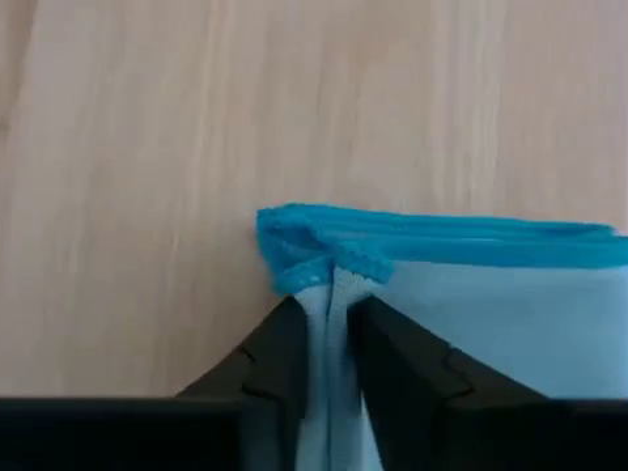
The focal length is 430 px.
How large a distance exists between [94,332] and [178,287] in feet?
0.080

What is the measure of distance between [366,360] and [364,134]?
0.069 meters

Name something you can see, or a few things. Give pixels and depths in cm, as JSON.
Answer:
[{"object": "folded light blue towel", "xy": [480, 314], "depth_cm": 11.7}]

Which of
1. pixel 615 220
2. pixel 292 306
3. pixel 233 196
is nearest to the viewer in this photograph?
pixel 292 306

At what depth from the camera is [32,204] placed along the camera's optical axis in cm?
10.6

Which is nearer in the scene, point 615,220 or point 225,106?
point 225,106

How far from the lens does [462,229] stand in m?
0.120

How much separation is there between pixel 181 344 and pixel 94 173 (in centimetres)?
5.2

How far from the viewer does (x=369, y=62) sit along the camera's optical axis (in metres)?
0.132

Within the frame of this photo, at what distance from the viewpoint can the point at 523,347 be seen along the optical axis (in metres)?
0.120

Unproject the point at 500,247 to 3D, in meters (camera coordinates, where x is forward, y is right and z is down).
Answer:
(0.118, 0.050, 0.003)

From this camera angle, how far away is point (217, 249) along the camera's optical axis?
116 mm

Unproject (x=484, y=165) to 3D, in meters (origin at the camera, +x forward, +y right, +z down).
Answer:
(0.137, 0.053, -0.022)

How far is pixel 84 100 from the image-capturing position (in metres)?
0.112

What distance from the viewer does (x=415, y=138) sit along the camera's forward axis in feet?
0.434

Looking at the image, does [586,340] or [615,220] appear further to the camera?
[615,220]

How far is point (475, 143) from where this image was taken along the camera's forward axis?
13.7 cm

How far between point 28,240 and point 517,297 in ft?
0.434
